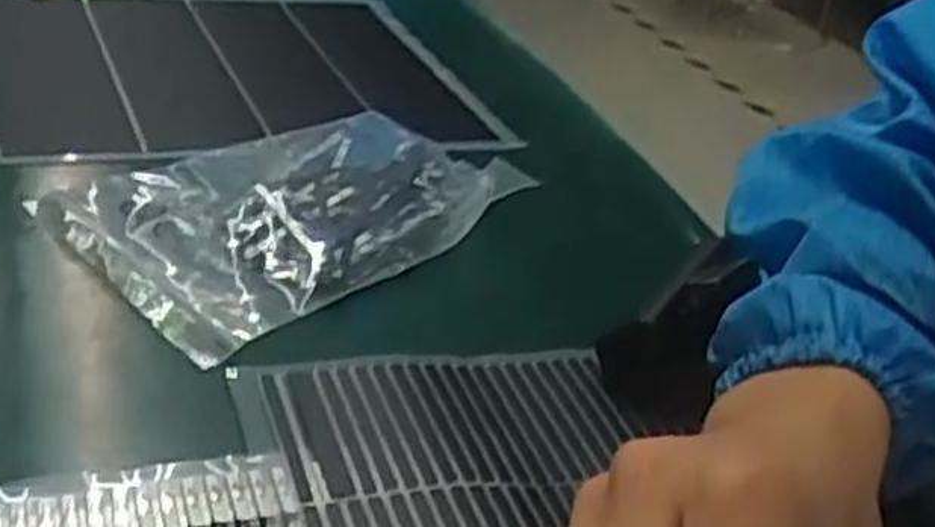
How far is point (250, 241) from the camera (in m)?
0.44
